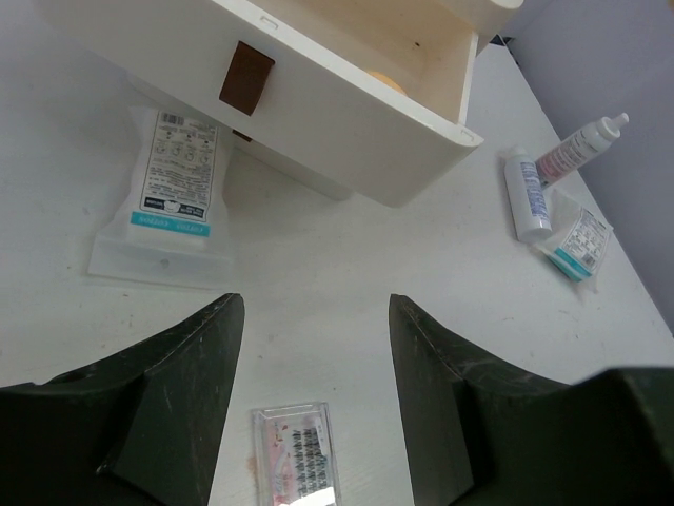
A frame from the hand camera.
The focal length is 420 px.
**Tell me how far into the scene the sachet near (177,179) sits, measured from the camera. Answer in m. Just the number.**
0.344

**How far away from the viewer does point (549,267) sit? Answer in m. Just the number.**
0.588

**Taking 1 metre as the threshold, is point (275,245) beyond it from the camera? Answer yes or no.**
No

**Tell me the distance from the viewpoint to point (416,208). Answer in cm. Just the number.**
52.2

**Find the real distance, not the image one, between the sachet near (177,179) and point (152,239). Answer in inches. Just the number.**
2.2

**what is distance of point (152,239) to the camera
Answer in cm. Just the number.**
33.0

